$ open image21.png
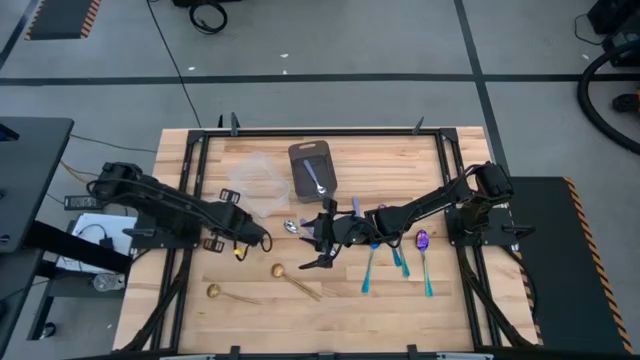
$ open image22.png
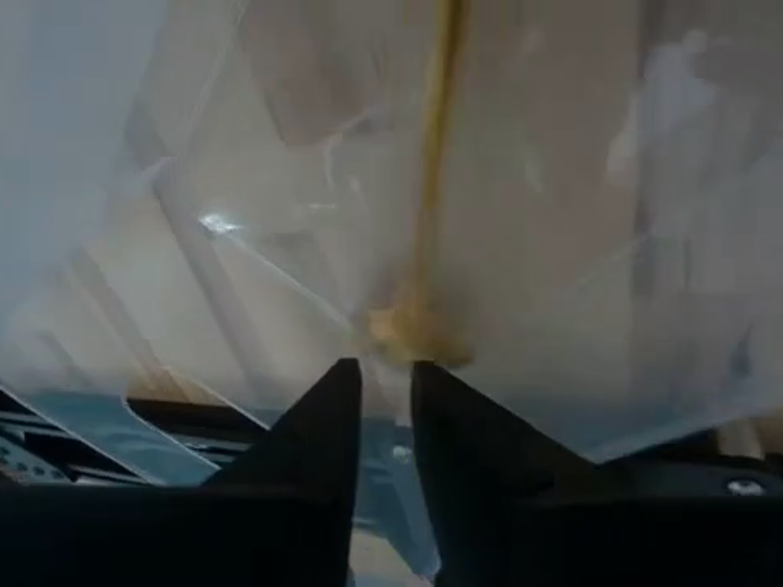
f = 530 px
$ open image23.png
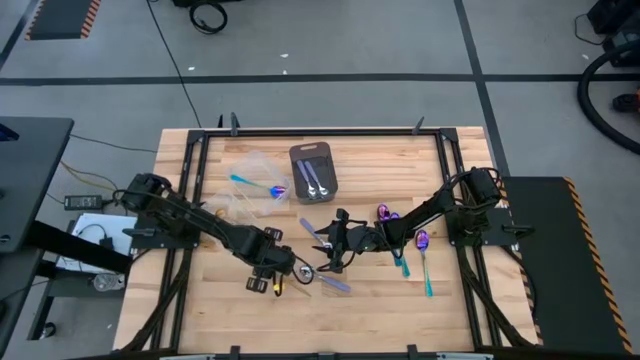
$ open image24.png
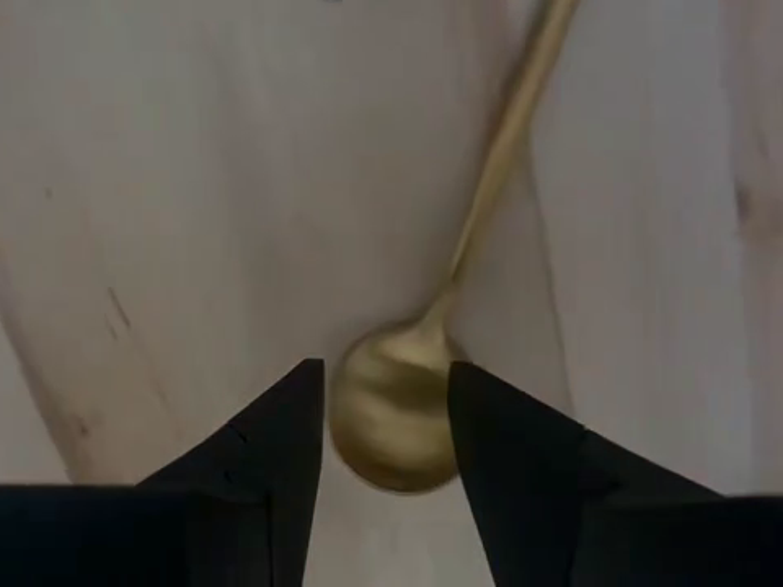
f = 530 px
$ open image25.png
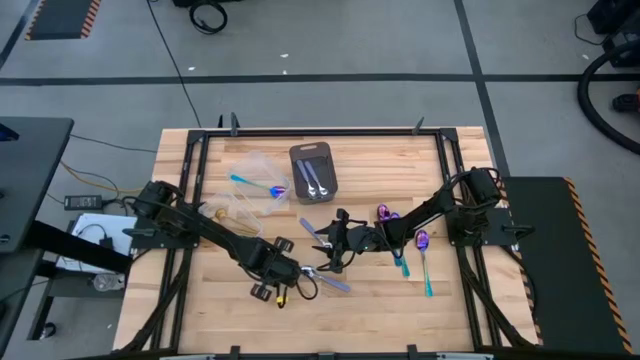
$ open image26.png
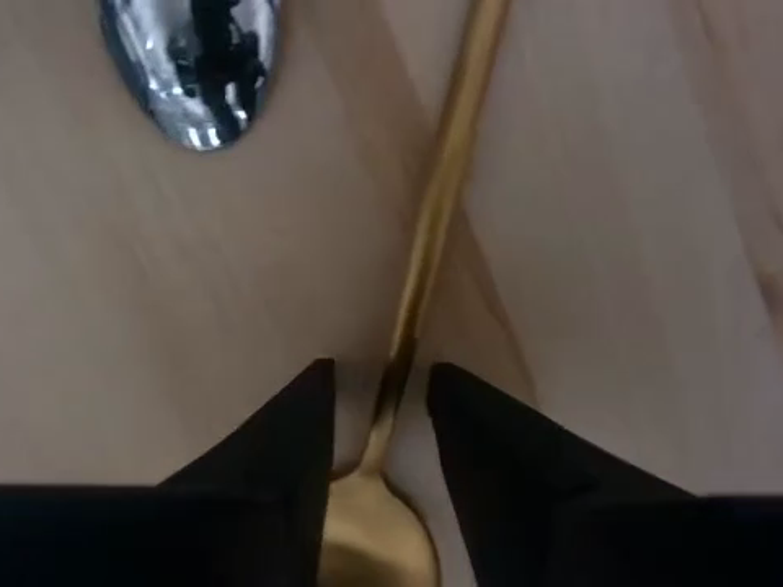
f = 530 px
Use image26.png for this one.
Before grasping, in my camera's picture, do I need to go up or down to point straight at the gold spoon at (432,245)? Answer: up
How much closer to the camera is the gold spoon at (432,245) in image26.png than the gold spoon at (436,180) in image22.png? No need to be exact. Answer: 5 cm
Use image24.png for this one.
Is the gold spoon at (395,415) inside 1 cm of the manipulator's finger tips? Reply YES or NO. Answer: NO
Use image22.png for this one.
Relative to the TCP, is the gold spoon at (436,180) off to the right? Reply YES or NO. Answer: YES
